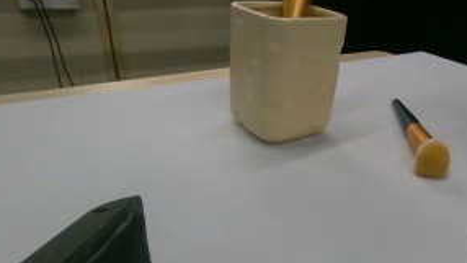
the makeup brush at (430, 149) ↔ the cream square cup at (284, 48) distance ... 5.7 inches
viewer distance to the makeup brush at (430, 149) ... 11.7 inches
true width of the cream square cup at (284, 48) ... 3.8 inches
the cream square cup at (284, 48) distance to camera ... 10.7 inches
